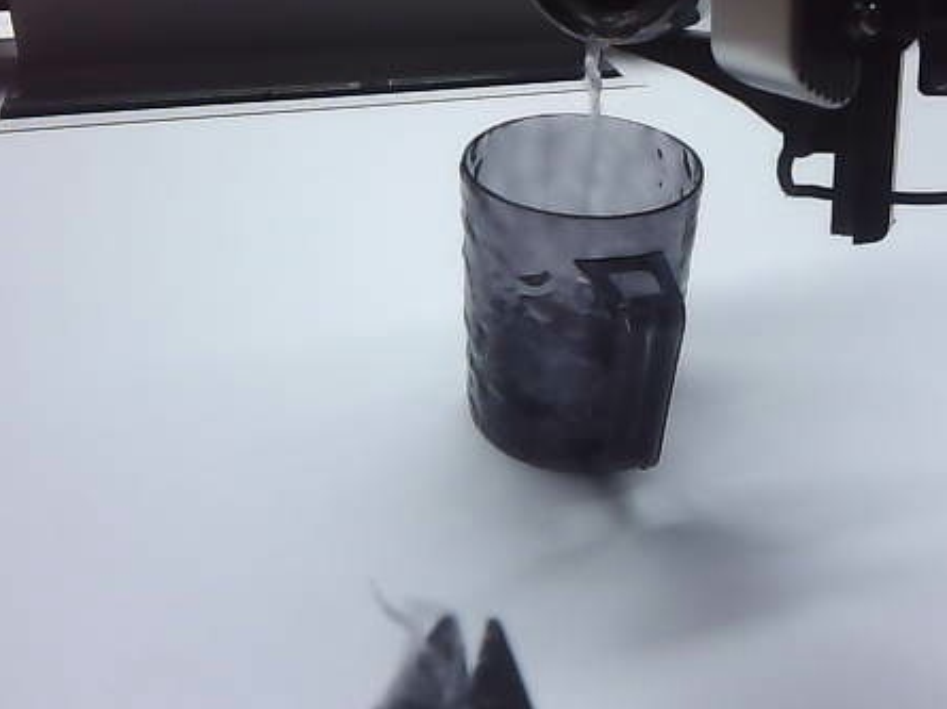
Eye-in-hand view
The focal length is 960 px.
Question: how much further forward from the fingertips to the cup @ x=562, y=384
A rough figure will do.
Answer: About 18 centimetres.

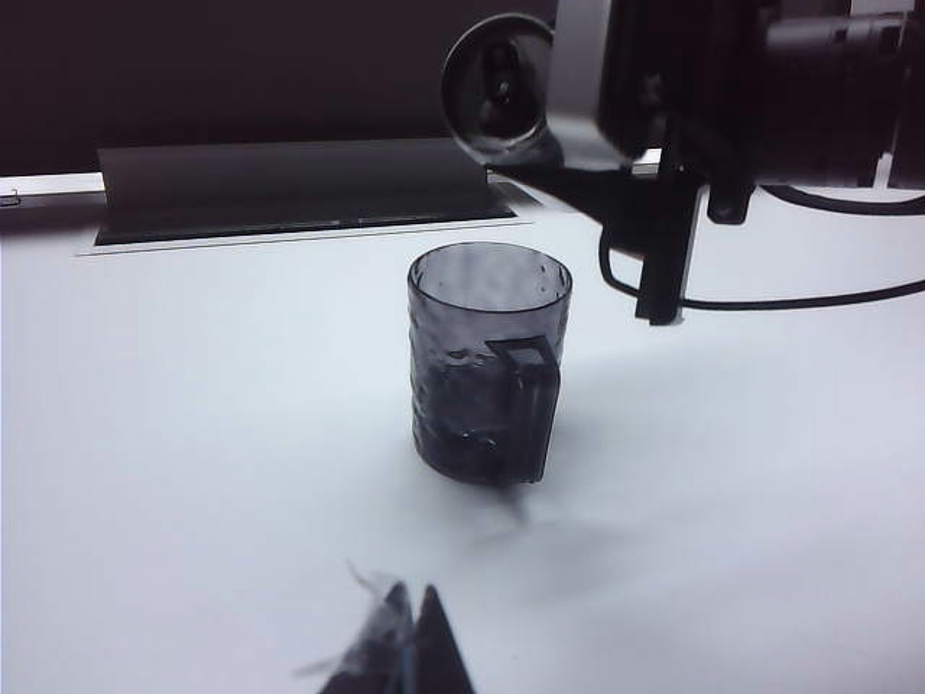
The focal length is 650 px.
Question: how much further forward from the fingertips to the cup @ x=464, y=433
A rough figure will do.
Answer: About 18 centimetres.

